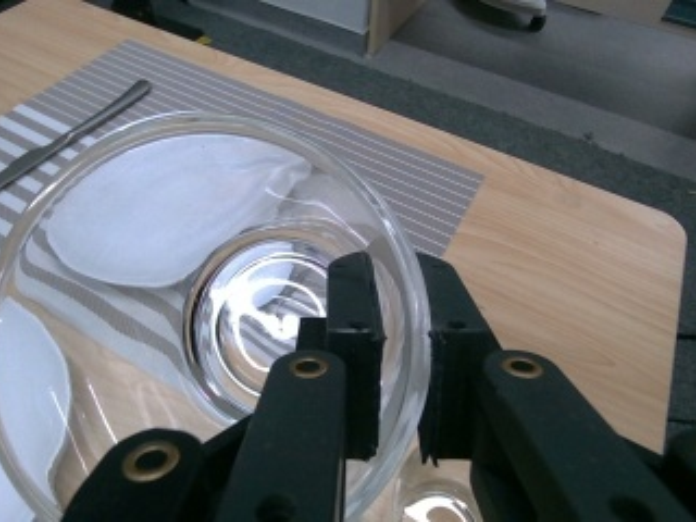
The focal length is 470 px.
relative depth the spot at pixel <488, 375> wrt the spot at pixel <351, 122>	-41.4 cm
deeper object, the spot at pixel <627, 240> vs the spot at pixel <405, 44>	the spot at pixel <405, 44>
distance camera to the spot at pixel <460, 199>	42.7 cm
